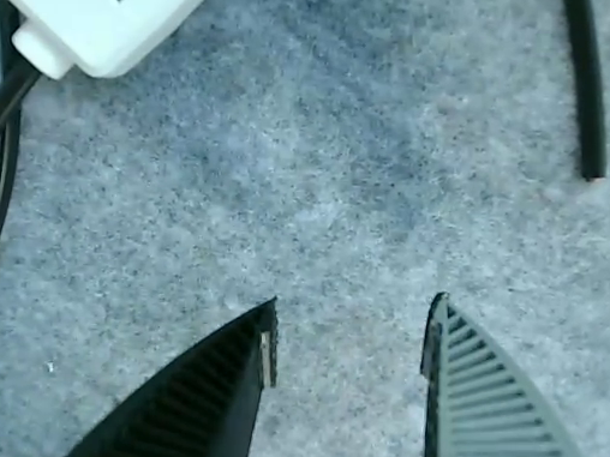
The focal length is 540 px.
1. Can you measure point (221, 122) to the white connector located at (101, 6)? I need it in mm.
The segment joining point (221, 122) and the white connector located at (101, 6) has a length of 42 mm.
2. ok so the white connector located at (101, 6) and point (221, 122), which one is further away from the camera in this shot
Of the white connector located at (101, 6) and point (221, 122), the one farther from the camera is point (221, 122).
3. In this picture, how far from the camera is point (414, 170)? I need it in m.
Seen from the camera, point (414, 170) lies at a depth of 0.153 m.
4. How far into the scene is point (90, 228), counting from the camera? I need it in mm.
Looking through the camera, point (90, 228) is about 153 mm away.
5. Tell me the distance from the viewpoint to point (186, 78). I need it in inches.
Point (186, 78) lies at roughly 5.8 in from the camera.
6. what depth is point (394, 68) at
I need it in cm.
Point (394, 68) lies at roughly 14.8 cm from the camera.
